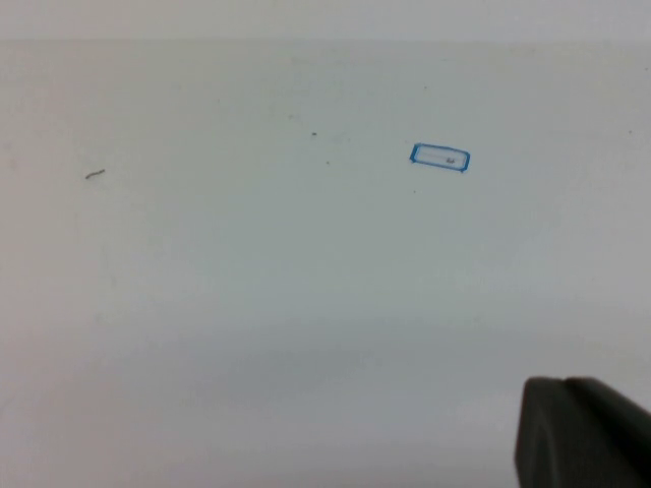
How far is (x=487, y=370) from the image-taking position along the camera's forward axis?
304 millimetres

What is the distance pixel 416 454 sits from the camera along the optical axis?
0.27 metres

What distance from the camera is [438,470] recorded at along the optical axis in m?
0.27

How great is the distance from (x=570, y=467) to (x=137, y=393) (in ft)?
0.77

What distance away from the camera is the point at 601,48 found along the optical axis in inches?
21.93

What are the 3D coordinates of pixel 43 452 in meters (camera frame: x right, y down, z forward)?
(-0.115, 0.085, 0.259)

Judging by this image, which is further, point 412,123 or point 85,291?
point 412,123

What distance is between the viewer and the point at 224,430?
0.892 ft

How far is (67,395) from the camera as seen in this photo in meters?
0.28

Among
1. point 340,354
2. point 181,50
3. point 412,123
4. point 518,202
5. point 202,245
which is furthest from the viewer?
point 181,50

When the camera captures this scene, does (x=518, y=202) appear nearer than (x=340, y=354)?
No

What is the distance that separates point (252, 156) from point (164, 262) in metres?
0.11

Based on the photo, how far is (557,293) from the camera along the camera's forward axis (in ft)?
1.13

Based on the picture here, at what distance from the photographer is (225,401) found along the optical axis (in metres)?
0.28

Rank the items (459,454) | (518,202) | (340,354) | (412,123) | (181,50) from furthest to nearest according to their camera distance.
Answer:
(181,50)
(412,123)
(518,202)
(340,354)
(459,454)

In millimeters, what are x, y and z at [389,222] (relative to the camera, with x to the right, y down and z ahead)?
(44, -18, 377)

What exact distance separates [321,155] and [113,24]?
0.23m

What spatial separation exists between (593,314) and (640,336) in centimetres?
2.5

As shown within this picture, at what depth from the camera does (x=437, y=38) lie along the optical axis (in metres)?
0.55

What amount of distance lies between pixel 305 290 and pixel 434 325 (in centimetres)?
7.1

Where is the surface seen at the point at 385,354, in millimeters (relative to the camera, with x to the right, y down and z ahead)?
(34, 52, 307)

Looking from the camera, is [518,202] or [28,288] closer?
[28,288]

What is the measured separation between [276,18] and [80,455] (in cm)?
39.7
